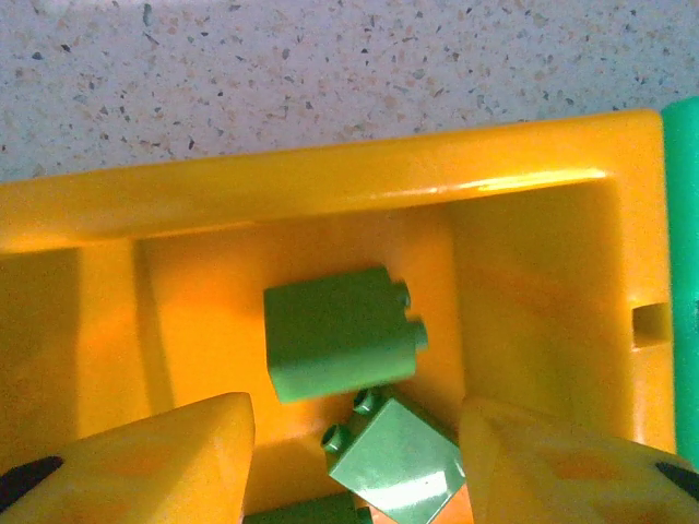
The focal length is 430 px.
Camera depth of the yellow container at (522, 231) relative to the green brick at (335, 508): closer.
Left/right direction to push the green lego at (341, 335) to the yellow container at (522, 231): right.
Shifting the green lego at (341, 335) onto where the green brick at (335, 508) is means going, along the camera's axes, 0.2 cm to the left, 6.3 cm down and 2.9 cm forward.
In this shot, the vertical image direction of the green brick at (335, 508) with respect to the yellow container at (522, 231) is down.
